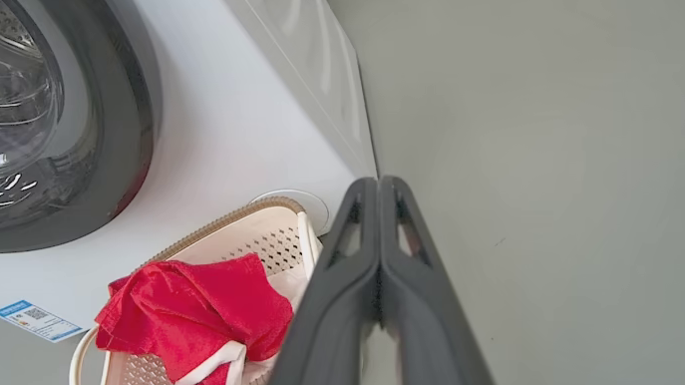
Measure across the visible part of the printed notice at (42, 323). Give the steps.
Real span: about 11.1 cm
Edges: (6, 306), (68, 336)
Span in the image = sqrt((68 - 6)^2 + (336 - 306)^2) = 69 px
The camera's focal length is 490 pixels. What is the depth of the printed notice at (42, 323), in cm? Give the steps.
Distance from the camera = focal length * real span / span in the image = 490 * 11.1 / 69 = 78.8 cm
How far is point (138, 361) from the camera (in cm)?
62.0
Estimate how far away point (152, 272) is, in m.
0.562
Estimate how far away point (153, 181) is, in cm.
61.3
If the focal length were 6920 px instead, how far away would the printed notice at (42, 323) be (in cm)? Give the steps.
Distance from the camera = focal length * real span / span in the image = 6920 * 11.1 / 69 = 1113.2 cm
